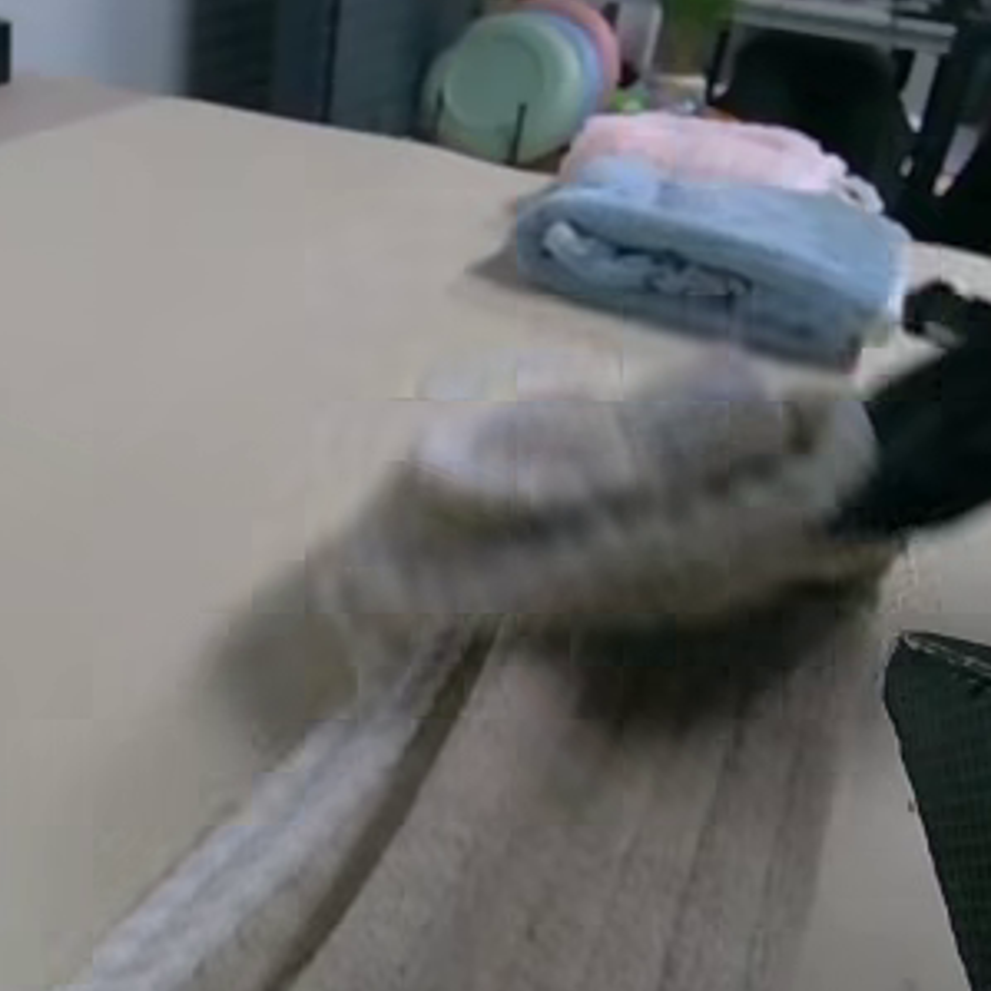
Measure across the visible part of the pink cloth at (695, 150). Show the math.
True span ≈ 14.3 cm
Endpoints: (573, 143), (841, 160)
Span in the image = √((841 - 573)² + (160 - 143)²) = 269 px
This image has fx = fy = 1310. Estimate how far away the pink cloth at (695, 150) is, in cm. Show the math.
Distance = focal length · true span / span in the image = 1310 · 14.3 / 269 = 69.6 cm
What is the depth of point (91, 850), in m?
0.232
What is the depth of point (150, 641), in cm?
29.3
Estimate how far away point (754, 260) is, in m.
0.542
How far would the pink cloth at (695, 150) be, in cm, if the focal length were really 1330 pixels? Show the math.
Distance = focal length · true span / span in the image = 1330 · 14.3 / 269 = 70.7 cm
